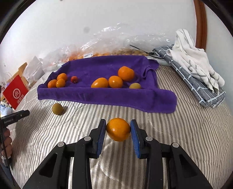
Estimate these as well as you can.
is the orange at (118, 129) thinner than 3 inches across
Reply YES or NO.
YES.
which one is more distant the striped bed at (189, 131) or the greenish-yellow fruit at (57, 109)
The greenish-yellow fruit is further away.
